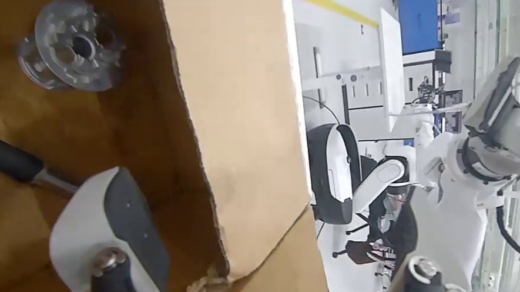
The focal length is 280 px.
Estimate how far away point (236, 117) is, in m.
0.15
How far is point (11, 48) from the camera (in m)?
0.18
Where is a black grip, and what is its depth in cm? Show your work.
Position in the image: (2, 157)
Edge pixels: (5, 174), (18, 147)
Size in pixels = √((18 − 5)² + (174 − 147)²) = 30 px
Actual size ≈ 2.0 cm
Depth = focal length × actual size ÷ size in pixels = 280 × 2.0 ÷ 30 = 18.7 cm
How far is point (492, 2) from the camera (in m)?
4.90
